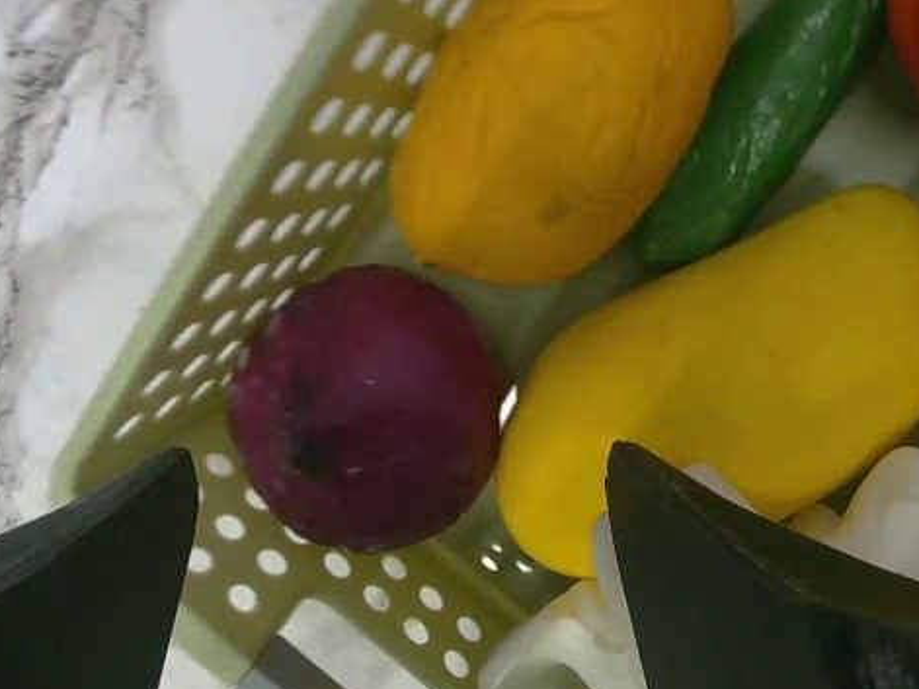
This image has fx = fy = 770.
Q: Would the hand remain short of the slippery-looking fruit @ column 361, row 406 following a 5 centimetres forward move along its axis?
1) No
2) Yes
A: 1
